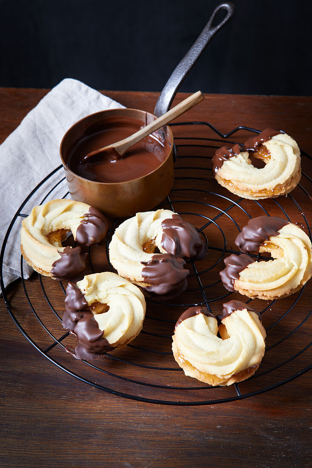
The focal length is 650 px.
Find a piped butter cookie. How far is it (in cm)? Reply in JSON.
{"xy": [222, 349], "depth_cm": 44.1}
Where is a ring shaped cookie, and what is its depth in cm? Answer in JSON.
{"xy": [145, 246], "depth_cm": 51.0}
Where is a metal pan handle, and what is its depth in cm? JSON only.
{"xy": [191, 59], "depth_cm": 54.5}
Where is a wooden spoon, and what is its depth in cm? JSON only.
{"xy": [148, 129], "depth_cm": 52.9}
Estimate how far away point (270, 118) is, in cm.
63.5
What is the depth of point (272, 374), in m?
0.46
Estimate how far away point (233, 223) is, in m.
0.55
